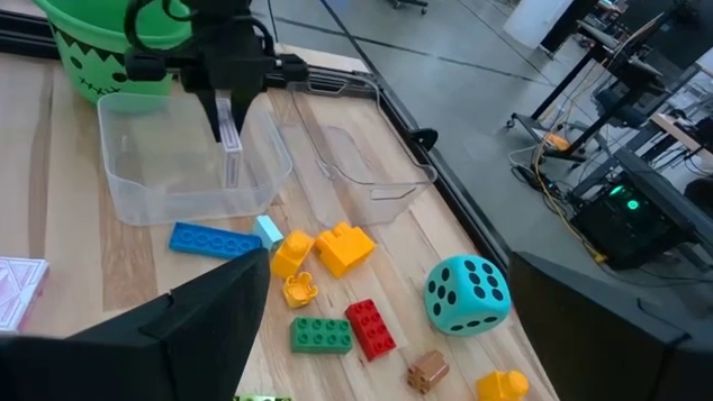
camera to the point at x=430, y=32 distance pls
Around 502.4 centimeters
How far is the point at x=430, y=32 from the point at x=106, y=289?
Around 540.3 centimeters
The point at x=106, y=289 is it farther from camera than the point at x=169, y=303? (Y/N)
Y
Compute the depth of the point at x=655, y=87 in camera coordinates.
Around 294.8 centimeters
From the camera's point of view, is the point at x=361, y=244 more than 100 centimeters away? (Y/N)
N
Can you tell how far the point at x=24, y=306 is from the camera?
Around 30.1 centimeters
